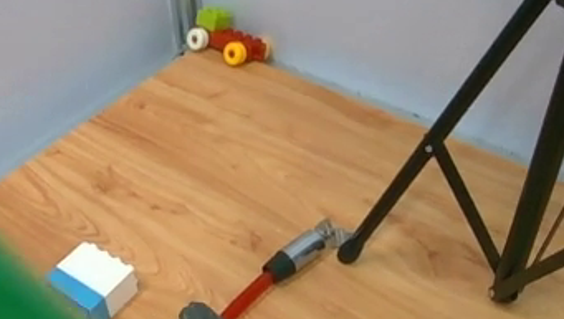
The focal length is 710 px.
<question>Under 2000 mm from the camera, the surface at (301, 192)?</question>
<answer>yes</answer>
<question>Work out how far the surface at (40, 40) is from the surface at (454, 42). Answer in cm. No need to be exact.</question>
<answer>Somewhere around 45 cm.</answer>
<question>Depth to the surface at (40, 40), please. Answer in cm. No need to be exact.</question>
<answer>Roughly 81 cm.</answer>
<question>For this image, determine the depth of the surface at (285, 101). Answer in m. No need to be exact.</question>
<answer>The depth is 0.86 m.</answer>
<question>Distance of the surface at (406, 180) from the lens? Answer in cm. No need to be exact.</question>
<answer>Depth: 59 cm.</answer>
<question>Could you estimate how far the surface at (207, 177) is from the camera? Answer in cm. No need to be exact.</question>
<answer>It's about 76 cm away.</answer>
